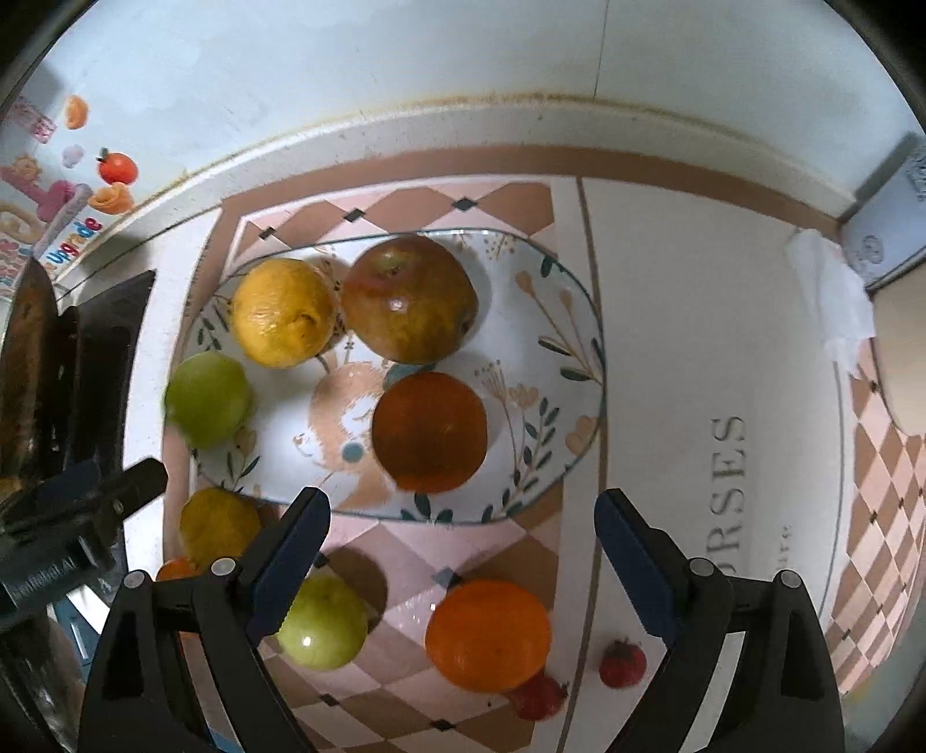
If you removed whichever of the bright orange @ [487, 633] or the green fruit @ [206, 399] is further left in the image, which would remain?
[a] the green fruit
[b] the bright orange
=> [b] the bright orange
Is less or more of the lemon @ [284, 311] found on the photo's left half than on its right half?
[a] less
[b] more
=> [b] more
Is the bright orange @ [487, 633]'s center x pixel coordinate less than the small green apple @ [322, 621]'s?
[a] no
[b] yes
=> [a] no
